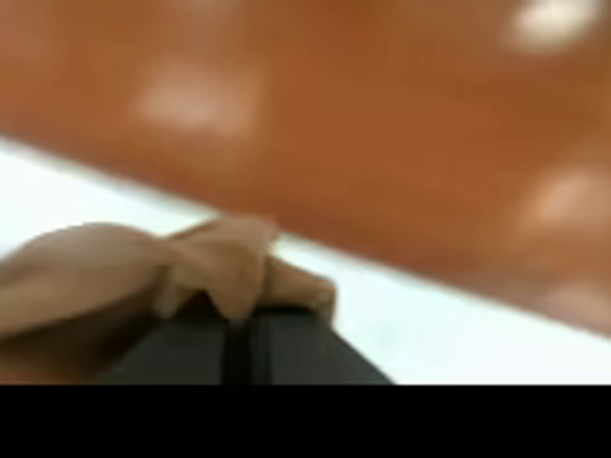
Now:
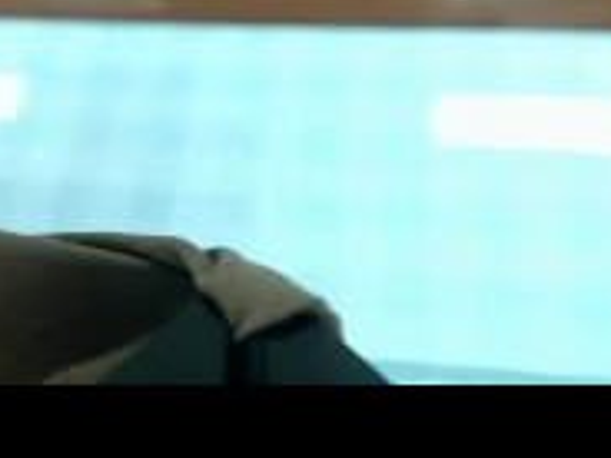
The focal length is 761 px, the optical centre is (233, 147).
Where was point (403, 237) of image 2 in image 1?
out of view
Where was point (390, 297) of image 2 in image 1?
out of view
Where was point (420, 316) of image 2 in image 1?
out of view
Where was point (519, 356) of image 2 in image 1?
out of view
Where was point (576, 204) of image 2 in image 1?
out of view
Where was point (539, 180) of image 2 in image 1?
out of view
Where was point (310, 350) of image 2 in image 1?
on the gripper
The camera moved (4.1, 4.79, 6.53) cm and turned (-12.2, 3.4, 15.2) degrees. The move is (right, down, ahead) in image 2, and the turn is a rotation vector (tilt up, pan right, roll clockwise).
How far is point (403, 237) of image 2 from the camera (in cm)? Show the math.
Same point in image 1: out of view, so can't triangulate
Depth ≈ 67.8 cm
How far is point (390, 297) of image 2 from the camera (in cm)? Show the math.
Same point in image 1: out of view, so can't triangulate
Depth ≈ 64.8 cm
